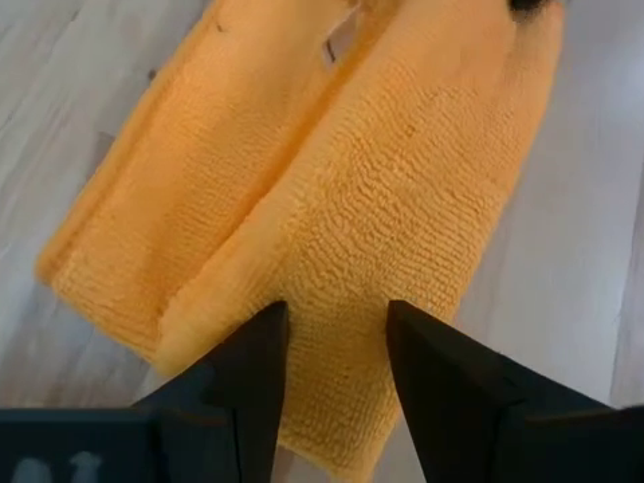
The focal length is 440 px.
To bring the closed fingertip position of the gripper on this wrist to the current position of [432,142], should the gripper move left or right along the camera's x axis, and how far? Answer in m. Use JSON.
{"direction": "right", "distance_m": 0.029}

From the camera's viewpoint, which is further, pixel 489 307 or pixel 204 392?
pixel 489 307

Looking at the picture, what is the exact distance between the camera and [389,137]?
122mm

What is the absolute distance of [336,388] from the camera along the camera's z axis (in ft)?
0.358

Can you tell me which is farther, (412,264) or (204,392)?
(412,264)

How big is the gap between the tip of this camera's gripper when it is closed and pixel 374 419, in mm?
27

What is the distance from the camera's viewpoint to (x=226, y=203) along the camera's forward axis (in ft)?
0.390

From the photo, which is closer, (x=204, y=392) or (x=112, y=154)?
(x=204, y=392)

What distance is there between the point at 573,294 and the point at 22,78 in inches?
6.75

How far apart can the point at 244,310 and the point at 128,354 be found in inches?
1.21

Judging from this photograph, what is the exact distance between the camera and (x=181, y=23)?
0.414 feet

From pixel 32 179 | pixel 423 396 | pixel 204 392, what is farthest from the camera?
pixel 32 179

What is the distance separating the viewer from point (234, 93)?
12.5cm

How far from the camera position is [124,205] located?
109mm

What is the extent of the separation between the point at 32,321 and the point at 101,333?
0.053ft

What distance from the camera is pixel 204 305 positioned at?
0.349 ft

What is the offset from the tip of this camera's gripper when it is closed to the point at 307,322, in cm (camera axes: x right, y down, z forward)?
(-0.6, 0.0, 0.0)

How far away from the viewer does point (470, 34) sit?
13.5 cm

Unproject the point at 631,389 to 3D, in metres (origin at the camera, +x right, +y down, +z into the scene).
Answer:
(0.093, 0.045, 0.136)

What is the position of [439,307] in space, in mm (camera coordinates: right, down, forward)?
(32, 18, 120)

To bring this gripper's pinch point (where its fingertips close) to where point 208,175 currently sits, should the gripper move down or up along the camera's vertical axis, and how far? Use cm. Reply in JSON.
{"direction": "up", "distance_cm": 3.9}

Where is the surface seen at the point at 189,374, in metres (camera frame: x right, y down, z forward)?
(-0.021, 0.021, 0.067)

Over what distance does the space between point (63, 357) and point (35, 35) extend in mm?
88

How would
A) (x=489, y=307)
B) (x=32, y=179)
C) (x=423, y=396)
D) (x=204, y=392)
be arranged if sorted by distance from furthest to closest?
1. (x=489, y=307)
2. (x=32, y=179)
3. (x=423, y=396)
4. (x=204, y=392)

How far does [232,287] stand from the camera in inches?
4.21
